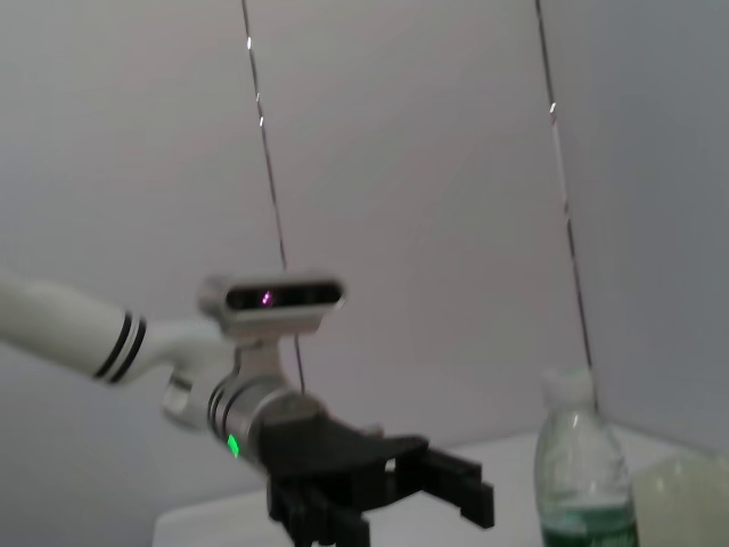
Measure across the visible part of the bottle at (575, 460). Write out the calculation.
Physical size ≈ 5.3 cm
Opposite edges: (535, 465), (622, 455)
Apparent size = √((622 - 535)² + (465 - 455)²) = 88 px
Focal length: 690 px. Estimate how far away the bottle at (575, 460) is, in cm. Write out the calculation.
Depth = focal length · physical size / apparent size = 690 · 5.3 / 88 = 41.6 cm
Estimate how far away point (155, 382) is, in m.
0.845
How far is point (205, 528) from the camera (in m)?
0.729
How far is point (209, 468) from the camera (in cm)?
86.1
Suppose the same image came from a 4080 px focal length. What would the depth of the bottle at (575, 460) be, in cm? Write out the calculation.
Depth = focal length · physical size / apparent size = 4080 · 5.3 / 88 = 245.7 cm
